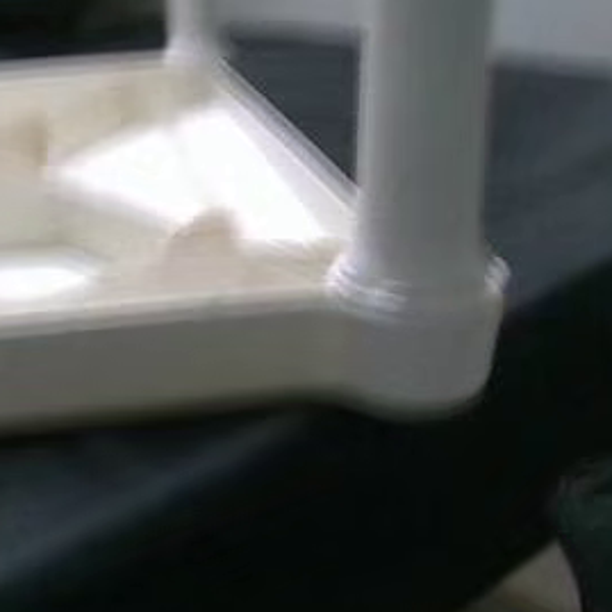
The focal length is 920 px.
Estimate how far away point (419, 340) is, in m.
0.24
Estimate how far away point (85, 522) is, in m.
0.22
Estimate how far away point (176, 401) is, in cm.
25.8
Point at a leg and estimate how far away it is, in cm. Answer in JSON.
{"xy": [424, 80], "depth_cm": 21.8}
